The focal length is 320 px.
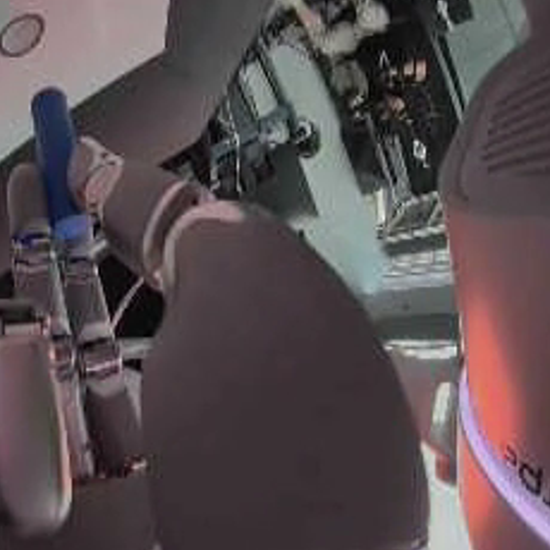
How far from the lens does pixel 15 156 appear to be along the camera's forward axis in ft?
0.584

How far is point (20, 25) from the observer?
9.0 centimetres

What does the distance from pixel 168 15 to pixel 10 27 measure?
11.4 centimetres

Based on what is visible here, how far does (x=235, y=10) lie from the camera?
0.777 ft

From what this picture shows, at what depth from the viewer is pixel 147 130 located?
36.0 cm

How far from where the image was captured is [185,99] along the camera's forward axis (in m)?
0.361

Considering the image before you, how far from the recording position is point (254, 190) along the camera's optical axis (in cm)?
146.5

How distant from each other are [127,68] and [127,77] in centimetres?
1.4

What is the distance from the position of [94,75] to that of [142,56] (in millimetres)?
42

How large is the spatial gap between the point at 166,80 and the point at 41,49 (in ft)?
0.550

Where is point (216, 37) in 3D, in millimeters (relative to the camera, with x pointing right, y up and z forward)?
(-41, 171, 259)

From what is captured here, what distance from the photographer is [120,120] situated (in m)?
0.275

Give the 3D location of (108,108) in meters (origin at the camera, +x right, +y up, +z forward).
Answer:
(-0.135, 0.118, 0.236)

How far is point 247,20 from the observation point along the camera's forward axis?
0.888 feet

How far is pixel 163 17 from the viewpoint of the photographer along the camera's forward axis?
17.7 centimetres

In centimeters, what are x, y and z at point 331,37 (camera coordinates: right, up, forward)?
(50.0, 137.0, 220.3)
